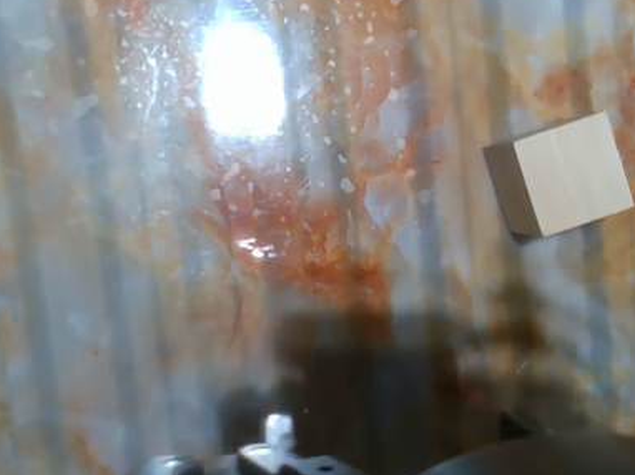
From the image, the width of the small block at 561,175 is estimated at 6.4 centimetres.
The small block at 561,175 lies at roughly 37.4 centimetres from the camera.
